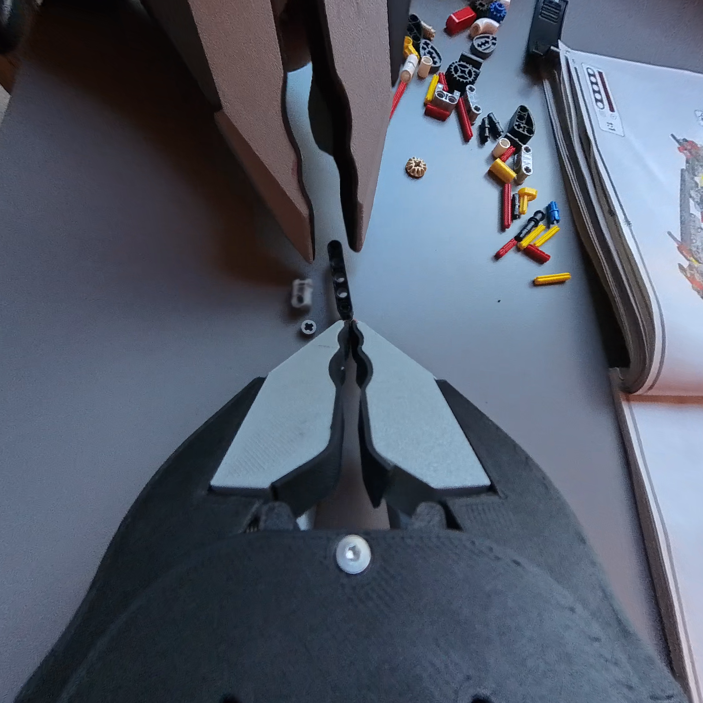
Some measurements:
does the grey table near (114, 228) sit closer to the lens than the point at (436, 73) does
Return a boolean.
true
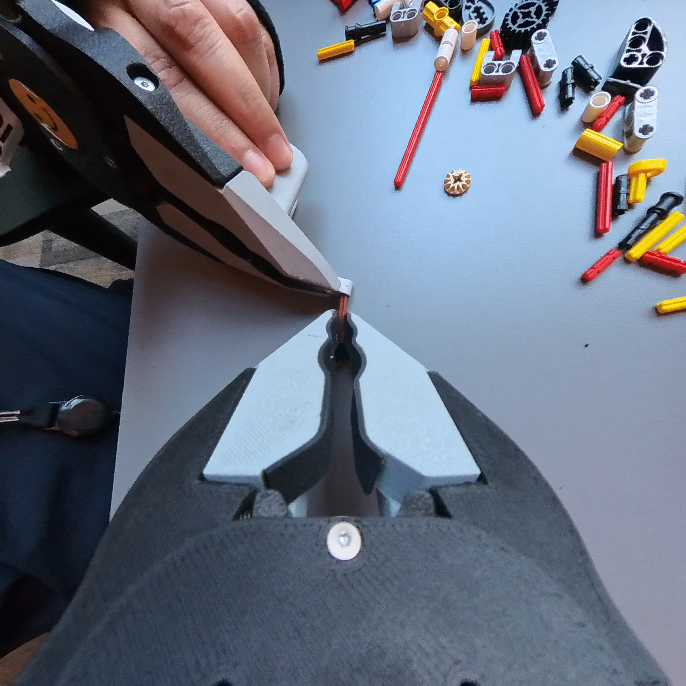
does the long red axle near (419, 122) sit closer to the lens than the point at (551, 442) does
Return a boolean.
false
